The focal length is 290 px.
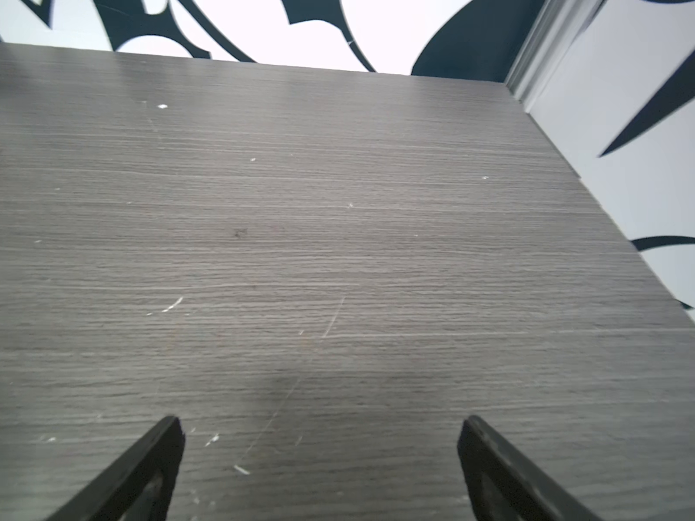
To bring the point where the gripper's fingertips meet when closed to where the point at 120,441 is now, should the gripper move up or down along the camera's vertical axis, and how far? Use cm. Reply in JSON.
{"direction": "down", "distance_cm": 2.2}

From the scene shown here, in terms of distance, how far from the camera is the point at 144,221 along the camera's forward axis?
0.19 m

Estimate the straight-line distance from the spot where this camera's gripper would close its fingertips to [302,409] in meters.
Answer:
0.05

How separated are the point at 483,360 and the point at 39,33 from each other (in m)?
0.55

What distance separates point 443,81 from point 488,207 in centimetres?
22.5

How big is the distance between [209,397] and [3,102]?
1.102 feet

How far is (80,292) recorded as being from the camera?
153 mm

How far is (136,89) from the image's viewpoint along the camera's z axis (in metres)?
0.29

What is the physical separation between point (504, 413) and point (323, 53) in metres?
0.40

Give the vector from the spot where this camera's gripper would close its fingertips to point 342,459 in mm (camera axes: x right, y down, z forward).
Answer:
(4, 31, 34)

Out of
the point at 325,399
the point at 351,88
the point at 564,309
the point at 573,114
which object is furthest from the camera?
the point at 573,114

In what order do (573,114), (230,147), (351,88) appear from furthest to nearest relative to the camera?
(573,114) → (351,88) → (230,147)

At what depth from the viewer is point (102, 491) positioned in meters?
0.06

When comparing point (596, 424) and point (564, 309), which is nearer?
point (596, 424)

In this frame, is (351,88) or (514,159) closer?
(514,159)

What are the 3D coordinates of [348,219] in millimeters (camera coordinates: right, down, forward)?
(-1, -29, 218)

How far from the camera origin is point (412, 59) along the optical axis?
0.39m

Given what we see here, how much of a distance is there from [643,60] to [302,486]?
455 millimetres

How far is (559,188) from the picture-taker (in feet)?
0.94

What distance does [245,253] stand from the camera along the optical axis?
0.608 feet

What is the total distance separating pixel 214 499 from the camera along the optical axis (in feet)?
0.37

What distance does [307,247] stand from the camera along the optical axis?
0.20m

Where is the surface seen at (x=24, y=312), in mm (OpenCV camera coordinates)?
(-172, 26, 142)

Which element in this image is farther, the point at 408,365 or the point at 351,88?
the point at 351,88

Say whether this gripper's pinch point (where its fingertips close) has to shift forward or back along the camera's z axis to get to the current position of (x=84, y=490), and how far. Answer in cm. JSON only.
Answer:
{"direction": "back", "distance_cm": 3.4}

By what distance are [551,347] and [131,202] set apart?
0.940 ft

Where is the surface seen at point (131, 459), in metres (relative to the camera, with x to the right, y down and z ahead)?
(-0.054, 0.047, 0.069)
